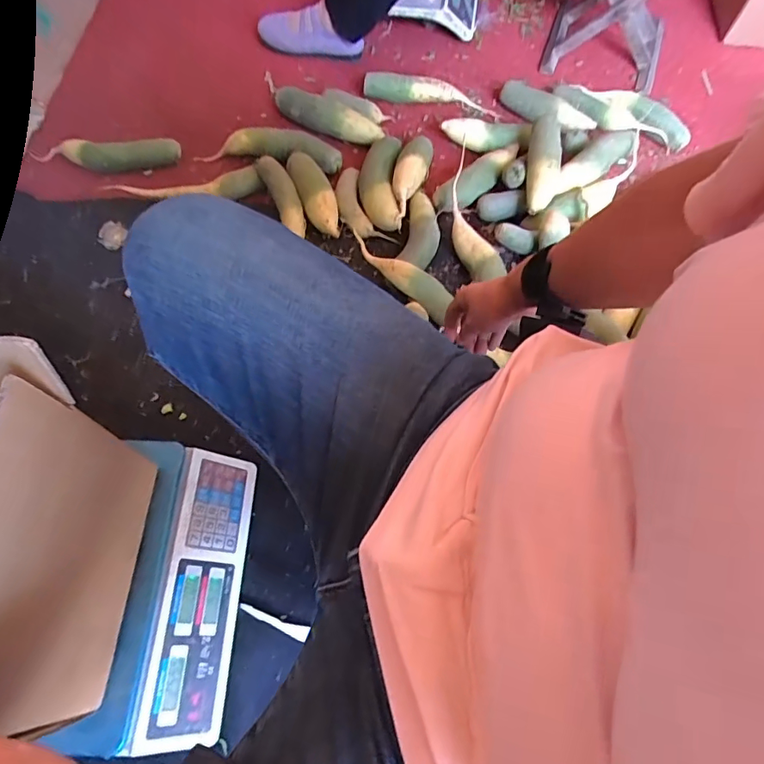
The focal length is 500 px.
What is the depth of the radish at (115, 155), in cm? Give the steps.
Endpoints: (32, 156), (181, 155)
Physical size ~ 28.9 cm
Size in the image = sqrt((181 - 32)**2 + (156 - 155)**2) = 149 px
Distance from the camera = focal length * physical size / size in the image = 500 * 28.9 / 149 = 97.0 cm
